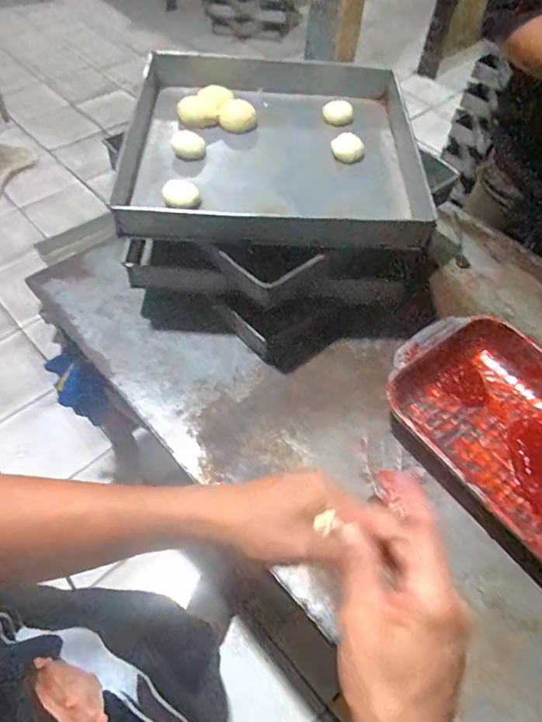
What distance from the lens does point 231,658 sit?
1.22 meters

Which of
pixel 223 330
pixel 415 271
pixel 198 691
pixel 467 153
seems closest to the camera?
pixel 415 271

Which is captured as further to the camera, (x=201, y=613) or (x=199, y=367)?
(x=201, y=613)

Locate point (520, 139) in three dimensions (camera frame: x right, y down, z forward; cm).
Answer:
(48.9, -43.5, 97.6)

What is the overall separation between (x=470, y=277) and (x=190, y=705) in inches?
44.47

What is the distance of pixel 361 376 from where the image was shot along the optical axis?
78.2cm

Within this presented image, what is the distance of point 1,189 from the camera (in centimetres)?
218.1

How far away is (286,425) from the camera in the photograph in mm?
763

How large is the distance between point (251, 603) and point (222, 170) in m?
1.03

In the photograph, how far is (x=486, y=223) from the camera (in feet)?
3.48

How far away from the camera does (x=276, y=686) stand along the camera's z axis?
119.4 cm

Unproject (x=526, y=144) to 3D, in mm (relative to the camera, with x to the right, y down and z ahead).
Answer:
(500, -424, 974)

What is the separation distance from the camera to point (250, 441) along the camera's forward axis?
755 millimetres

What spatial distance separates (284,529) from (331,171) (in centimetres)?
67.9

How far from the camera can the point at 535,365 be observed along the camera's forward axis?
80.2 centimetres

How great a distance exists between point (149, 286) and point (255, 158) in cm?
29.3

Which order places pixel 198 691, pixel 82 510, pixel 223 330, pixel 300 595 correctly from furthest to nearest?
pixel 198 691
pixel 223 330
pixel 300 595
pixel 82 510

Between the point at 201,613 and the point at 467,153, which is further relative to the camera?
the point at 467,153

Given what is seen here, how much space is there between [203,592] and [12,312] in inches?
49.34

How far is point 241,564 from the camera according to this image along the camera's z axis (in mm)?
1281

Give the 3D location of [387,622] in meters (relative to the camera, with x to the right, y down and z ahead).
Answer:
(0.066, 0.149, 0.284)

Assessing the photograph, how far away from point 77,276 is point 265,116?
1.476 feet

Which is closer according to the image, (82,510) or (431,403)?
(82,510)
